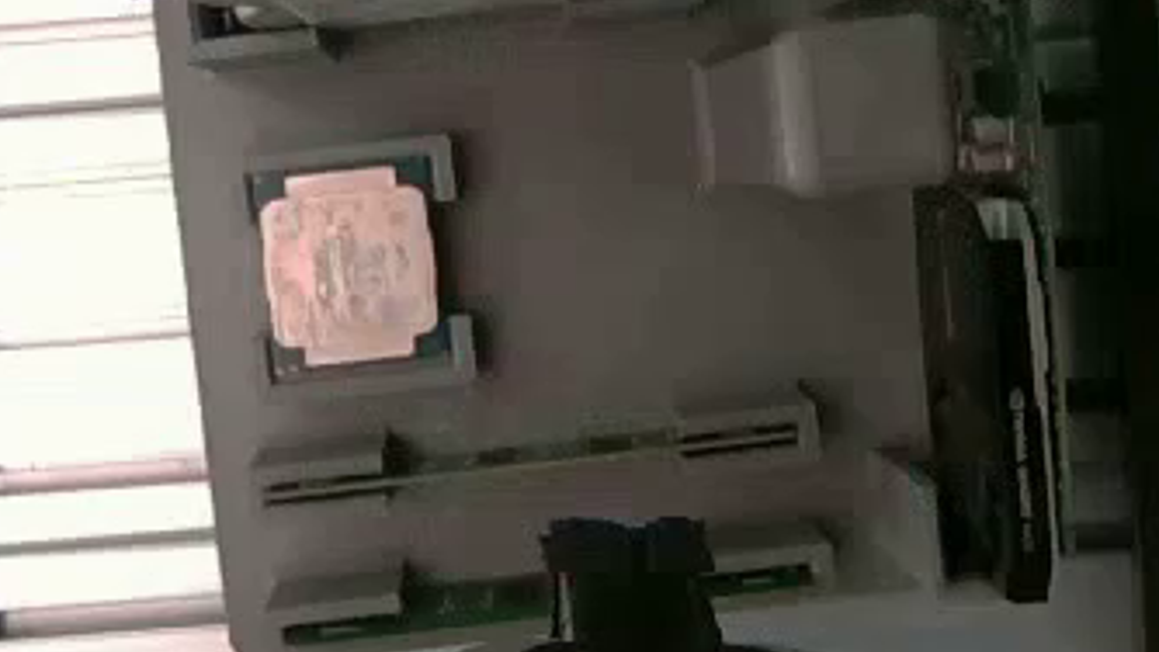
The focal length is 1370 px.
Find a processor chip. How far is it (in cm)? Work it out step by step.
Pixel: (348, 247)
Edge pixels: (338, 170), (359, 363)
Apparent size = √((359 - 338)² + (363 - 170)²) = 194 px
Actual size ≈ 4.9 cm
Distance from the camera = focal length × actual size / apparent size = 1370 × 4.9 / 194 = 34.6 cm
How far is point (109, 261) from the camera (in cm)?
36.3
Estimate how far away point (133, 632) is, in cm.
36.6
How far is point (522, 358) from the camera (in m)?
0.35
